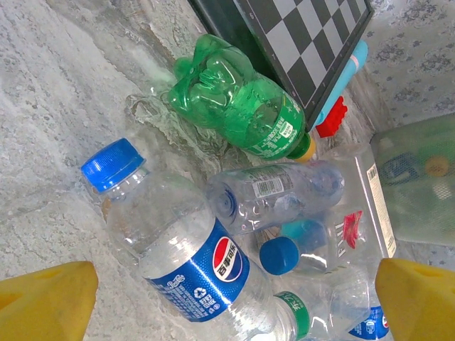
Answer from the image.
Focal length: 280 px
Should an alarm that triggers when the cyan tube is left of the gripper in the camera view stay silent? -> Yes.
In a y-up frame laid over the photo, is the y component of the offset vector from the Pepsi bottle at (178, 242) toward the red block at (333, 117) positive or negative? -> Positive.
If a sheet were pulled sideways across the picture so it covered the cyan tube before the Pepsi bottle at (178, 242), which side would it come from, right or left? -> Right.
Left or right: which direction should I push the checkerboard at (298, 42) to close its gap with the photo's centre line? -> Left.
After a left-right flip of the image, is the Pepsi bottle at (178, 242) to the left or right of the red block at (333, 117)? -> Right.
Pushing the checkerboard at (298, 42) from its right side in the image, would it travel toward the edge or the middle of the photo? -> The middle.
